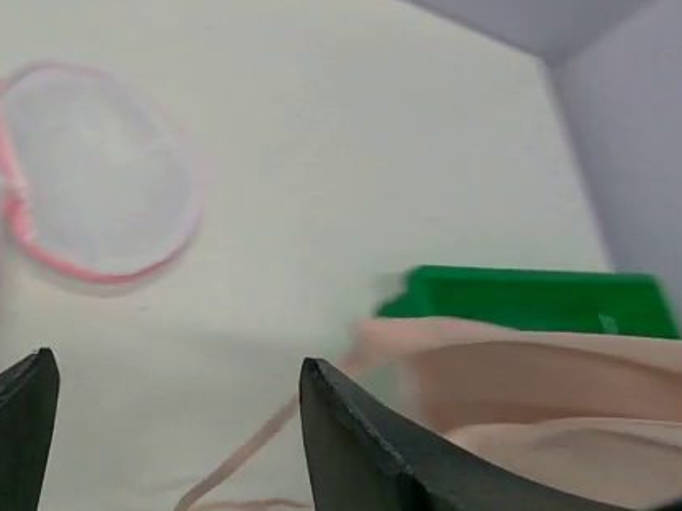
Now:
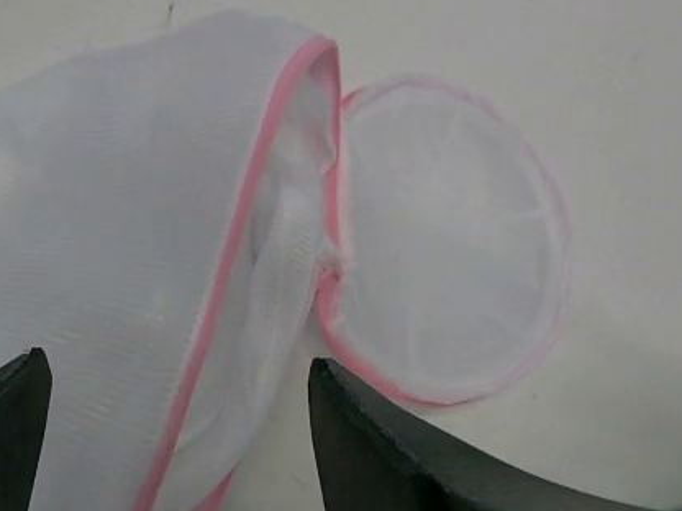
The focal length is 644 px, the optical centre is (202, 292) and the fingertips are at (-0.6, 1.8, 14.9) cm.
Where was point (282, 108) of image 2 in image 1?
out of view
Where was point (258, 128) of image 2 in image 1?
out of view
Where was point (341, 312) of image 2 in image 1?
[33, 228]
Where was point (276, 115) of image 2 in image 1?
out of view
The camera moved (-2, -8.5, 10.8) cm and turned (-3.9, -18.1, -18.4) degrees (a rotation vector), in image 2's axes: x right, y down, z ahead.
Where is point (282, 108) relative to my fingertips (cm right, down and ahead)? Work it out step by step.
Same point in image 1: out of view, so can't triangulate
Depth by eye ≈ 19.0 cm
Right of the camera = (x - centre x) * depth / focal length = (282 - 202) * 19.0 / 644 = 2.4 cm
Down from the camera = (y - centre y) * depth / focal length = (108 - 292) * 19.0 / 644 = -5.4 cm
From the fingertips = (right, down, depth) - fingertips = (2.4, -5.4, 19.0) - (-0.6, 1.8, 14.9) = (3.0, -7.2, 4.1) cm
Would the fingertips close on that exact spot? no
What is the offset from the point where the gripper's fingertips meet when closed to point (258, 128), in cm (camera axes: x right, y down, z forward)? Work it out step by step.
Same point in image 1: out of view, so can't triangulate
Depth by eye ≈ 18.5 cm
Right of the camera = (x - centre x) * depth / focal length = (258 - 202) * 18.5 / 644 = 1.6 cm
Down from the camera = (y - centre y) * depth / focal length = (128 - 292) * 18.5 / 644 = -4.7 cm
From the fingertips = (right, down, depth) - fingertips = (1.6, -4.7, 18.5) - (-0.6, 1.8, 14.9) = (2.2, -6.5, 3.6) cm
Would the fingertips close on that exact spot? no
